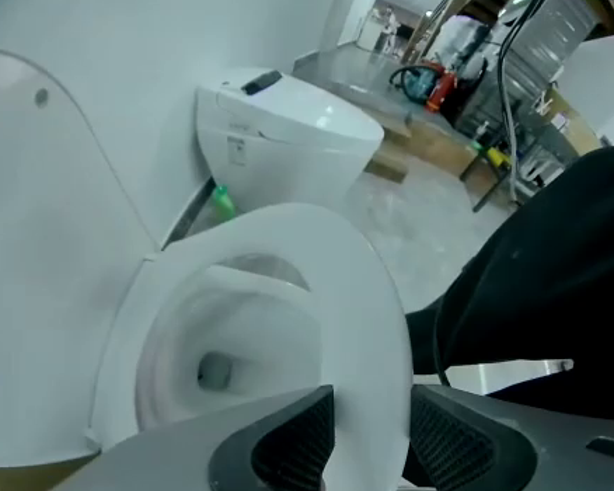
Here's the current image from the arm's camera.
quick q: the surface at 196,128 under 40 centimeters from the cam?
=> No
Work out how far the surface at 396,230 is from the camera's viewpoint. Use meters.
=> ~1.07 meters
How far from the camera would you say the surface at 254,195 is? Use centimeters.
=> ~85 centimeters
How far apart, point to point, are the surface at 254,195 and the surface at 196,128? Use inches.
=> ~12 inches
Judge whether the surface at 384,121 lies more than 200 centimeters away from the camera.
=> No
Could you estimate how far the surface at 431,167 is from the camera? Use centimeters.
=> ~153 centimeters
